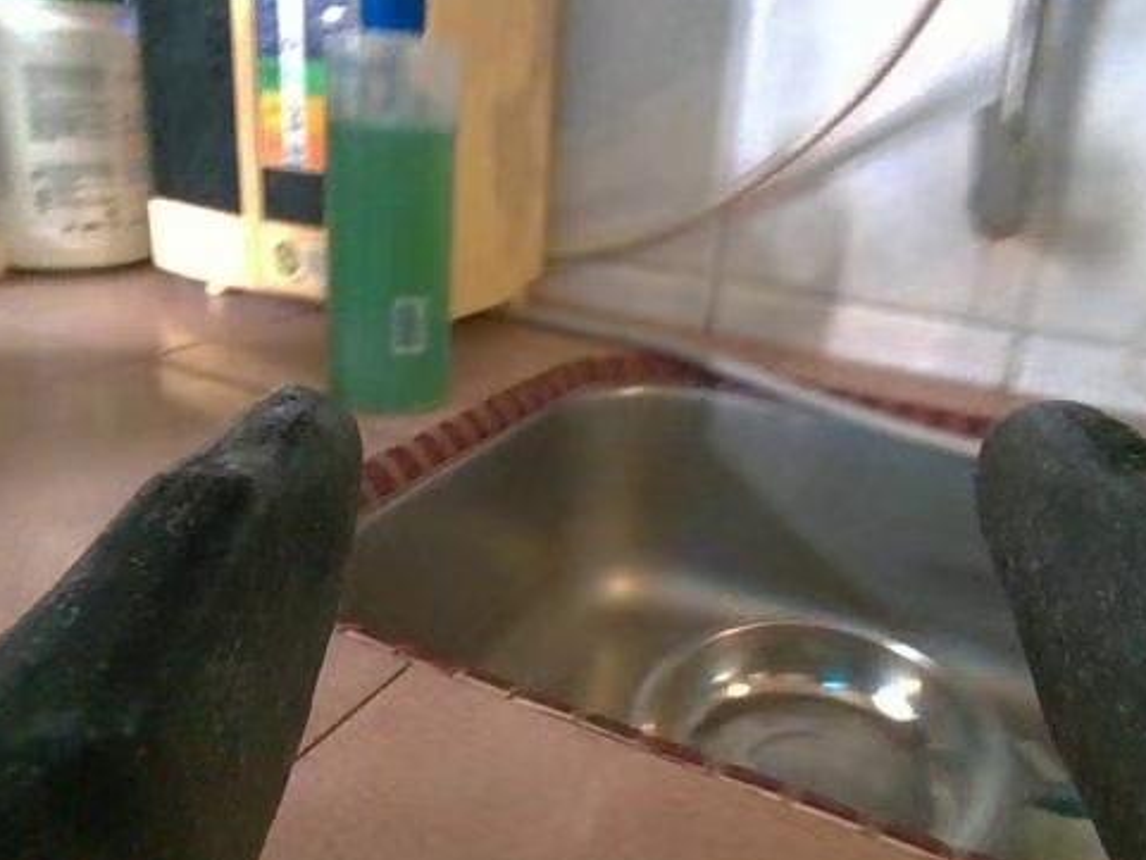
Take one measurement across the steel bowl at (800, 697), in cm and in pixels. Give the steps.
Actual span ≈ 14.5 cm
Edge pixels: (680, 652), (1012, 779)
Apparent span = √((1012 − 680)² + (779 − 652)²) = 355 px
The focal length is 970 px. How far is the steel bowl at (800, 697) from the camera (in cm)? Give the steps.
Distance from the camera = focal length × actual span ÷ apparent span = 970 × 14.5 ÷ 355 = 39.6 cm
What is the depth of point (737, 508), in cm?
57.4
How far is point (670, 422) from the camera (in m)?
0.570
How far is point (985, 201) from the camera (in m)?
0.493
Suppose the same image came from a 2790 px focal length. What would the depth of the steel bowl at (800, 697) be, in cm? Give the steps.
Distance from the camera = focal length × actual span ÷ apparent span = 2790 × 14.5 ÷ 355 = 114.0 cm
